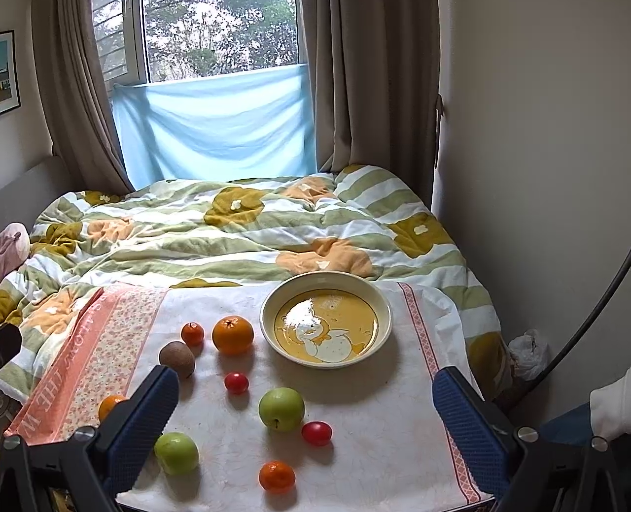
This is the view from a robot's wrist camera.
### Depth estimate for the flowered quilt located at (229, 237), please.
roughly 100.6 centimeters

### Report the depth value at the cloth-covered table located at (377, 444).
roughly 30.4 centimeters

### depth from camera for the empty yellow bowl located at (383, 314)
roughly 45.5 centimeters

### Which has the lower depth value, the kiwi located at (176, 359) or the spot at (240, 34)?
the kiwi located at (176, 359)

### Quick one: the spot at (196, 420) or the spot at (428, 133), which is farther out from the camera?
the spot at (428, 133)

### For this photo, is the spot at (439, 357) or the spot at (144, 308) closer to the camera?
the spot at (439, 357)

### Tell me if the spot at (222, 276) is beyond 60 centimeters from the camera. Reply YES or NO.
YES

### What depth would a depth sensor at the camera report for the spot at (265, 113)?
roughly 148.4 centimeters

